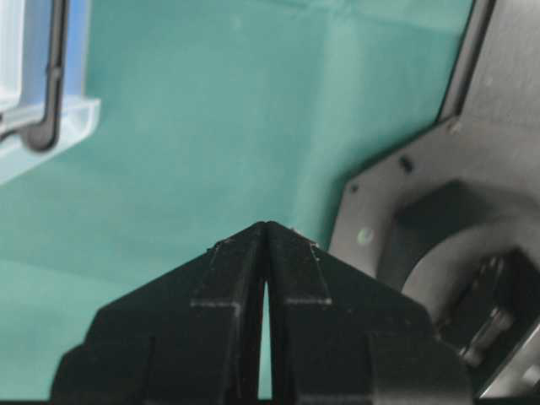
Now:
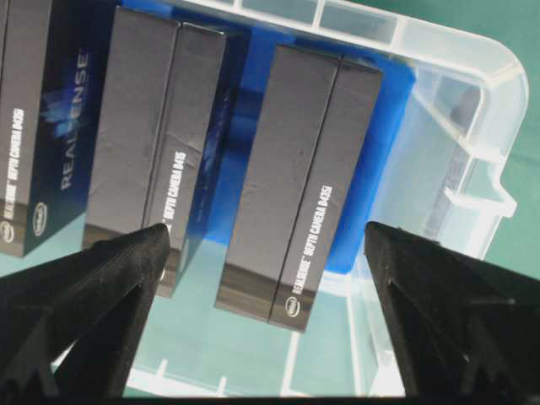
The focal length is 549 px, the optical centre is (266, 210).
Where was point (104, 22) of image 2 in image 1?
out of view
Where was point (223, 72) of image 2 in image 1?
out of view
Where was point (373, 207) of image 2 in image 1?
hidden
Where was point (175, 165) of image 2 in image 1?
out of view
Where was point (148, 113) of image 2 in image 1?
out of view
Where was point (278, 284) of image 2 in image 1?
out of view
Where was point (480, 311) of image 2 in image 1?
on the gripper
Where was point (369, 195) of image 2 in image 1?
hidden
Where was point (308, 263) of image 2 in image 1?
out of view
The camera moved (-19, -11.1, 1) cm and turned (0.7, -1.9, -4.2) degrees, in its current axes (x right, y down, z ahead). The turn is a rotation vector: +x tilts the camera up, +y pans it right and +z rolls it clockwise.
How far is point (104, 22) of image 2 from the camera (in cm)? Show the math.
Same point in image 1: out of view, so can't triangulate
Depth: about 32.6 cm
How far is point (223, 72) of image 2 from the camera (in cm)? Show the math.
Same point in image 1: out of view, so can't triangulate
Depth: about 27.7 cm
